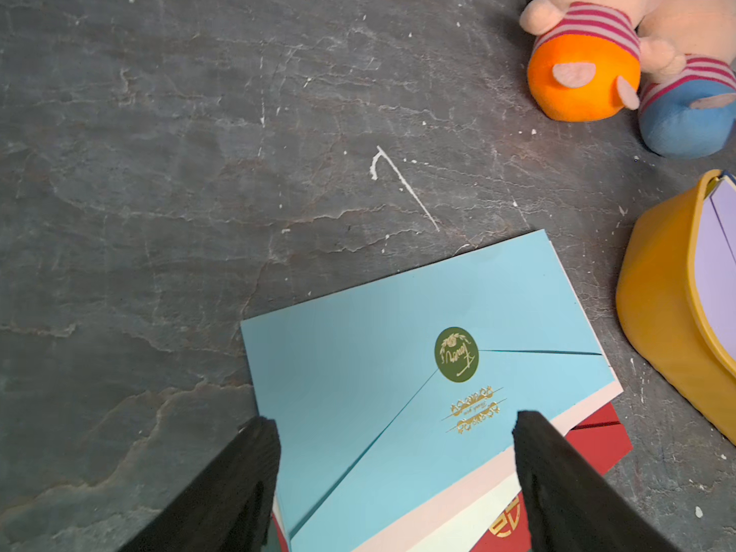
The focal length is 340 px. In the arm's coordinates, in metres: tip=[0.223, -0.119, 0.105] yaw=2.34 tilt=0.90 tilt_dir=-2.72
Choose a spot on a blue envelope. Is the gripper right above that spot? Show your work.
Blue envelope: pixel (395, 370)
Where the gripper would land: (326, 412)
Offset right in the image ≈ 0.039 m
Offset up in the image ≈ 0.019 m
Image right, in the arm's axes = (cos(yaw), sin(yaw)) = (cos(2.34), sin(2.34)) = (-0.696, 0.718)
Image up, in the arm's axes = (-sin(yaw), cos(yaw)) = (-0.718, -0.696)
Move = offset right × image right + offset up × image up = 0.039 × (-0.696, 0.718) + 0.019 × (-0.718, -0.696) = (-0.041, 0.015) m
New position = tip + move = (0.223, -0.119) + (-0.041, 0.015) = (0.182, -0.104) m
Distance to move = √((-0.041)² + 0.015²) = 0.044 m
Lined up (within 0.02 m)? 0.044 ≥ 0.02, so no
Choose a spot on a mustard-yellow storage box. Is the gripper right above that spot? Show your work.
Mustard-yellow storage box: pixel (668, 330)
Where the gripper would land: (326, 412)
Offset right in the image ≈ 0.223 m
Offset up in the image ≈ 0.043 m
Image right, in the arm's axes = (cos(yaw), sin(yaw)) = (cos(2.34), sin(2.34)) = (-0.696, 0.718)
Image up, in the arm's axes = (-sin(yaw), cos(yaw)) = (-0.718, -0.696)
Move = offset right × image right + offset up × image up = 0.223 × (-0.696, 0.718) + 0.043 × (-0.718, -0.696) = (-0.186, 0.130) m
New position = tip + move = (0.223, -0.119) + (-0.186, 0.130) = (0.037, 0.011) m
Distance to move = √((-0.186)² + 0.130²) = 0.227 m
Lined up (within 0.02 m)? 0.227 ≥ 0.02, so no
